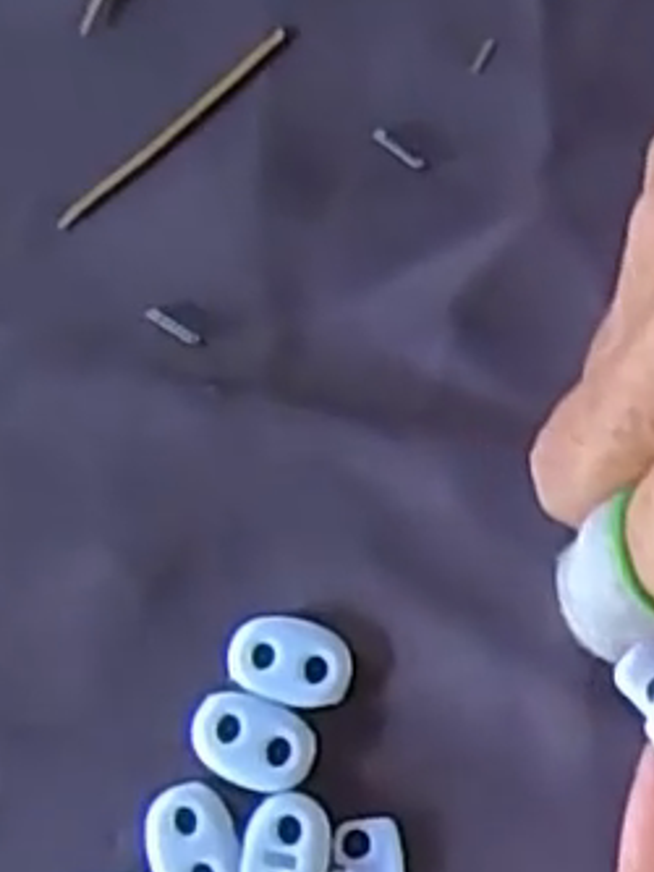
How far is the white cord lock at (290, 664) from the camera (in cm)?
27.7
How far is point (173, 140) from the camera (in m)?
0.303
